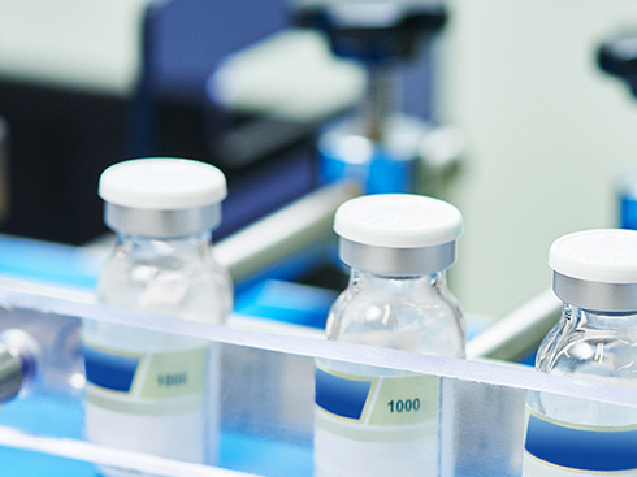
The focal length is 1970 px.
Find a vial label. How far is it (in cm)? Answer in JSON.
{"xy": [377, 433], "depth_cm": 31.4}
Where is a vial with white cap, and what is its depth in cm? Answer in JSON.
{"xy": [385, 400], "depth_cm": 31.1}
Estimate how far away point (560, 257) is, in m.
0.300
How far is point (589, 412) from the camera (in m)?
0.300
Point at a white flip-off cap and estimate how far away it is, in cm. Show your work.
Location: (398, 221)
Opposite edges: (334, 220), (463, 222)
Span in pixels = √((463 - 334)² + (222 - 220)²) = 129 px
True span ≈ 2.1 cm
Depth = focal length · true span / span in pixels = 1970 · 2.1 / 129 = 32.1 cm
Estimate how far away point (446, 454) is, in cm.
31.5
